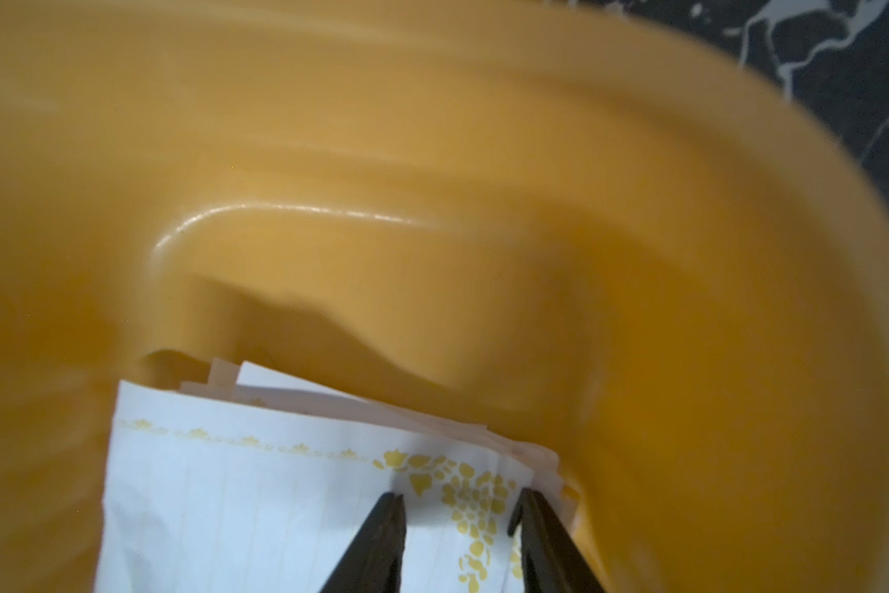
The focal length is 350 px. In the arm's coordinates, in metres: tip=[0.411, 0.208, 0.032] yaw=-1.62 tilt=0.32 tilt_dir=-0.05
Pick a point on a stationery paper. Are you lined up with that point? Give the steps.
Stationery paper: at (252, 508)
Spot straight below the gripper: (465, 510)
Gap right in the picture ~ -0.057 m
Gap up in the picture ~ 0.002 m
Picture right, in the arm's axes = (cos(yaw), sin(yaw)) = (cos(-1.62), sin(-1.62)) = (-0.049, -0.999)
Picture up, in the arm's axes = (-sin(yaw), cos(yaw)) = (0.999, -0.049)
Move = gap right * picture right + gap up * picture up = -0.057 * (-0.049, -0.999) + 0.002 * (0.999, -0.049) = (0.005, 0.057) m
Goal = tip + move = (0.411, 0.208) + (0.005, 0.057) = (0.416, 0.265) m
Distance to move = sqrt(0.005**2 + 0.057**2) = 0.057 m
Lined up (within 0.02 m)? 0.057 >= 0.02, so no
